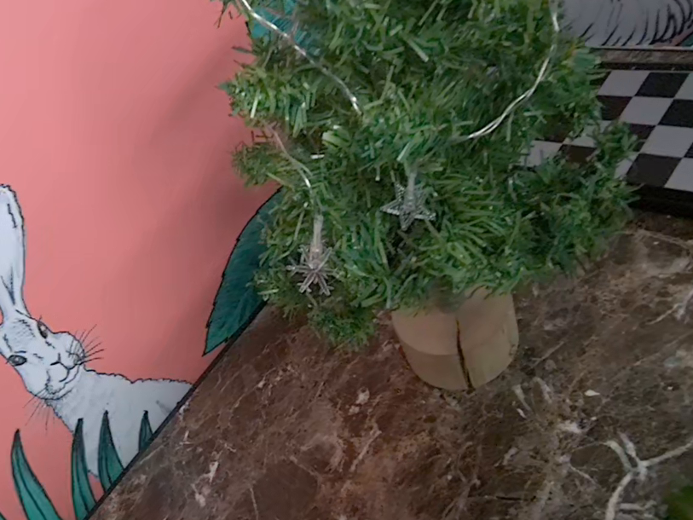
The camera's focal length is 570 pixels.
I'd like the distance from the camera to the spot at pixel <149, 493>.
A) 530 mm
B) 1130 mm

A

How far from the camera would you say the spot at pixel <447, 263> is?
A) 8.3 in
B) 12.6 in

B

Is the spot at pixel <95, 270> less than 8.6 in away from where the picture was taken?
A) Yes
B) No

B

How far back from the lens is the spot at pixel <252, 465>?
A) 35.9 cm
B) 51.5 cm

B

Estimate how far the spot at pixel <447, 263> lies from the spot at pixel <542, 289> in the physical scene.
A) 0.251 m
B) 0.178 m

A

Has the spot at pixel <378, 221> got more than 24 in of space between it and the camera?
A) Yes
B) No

B

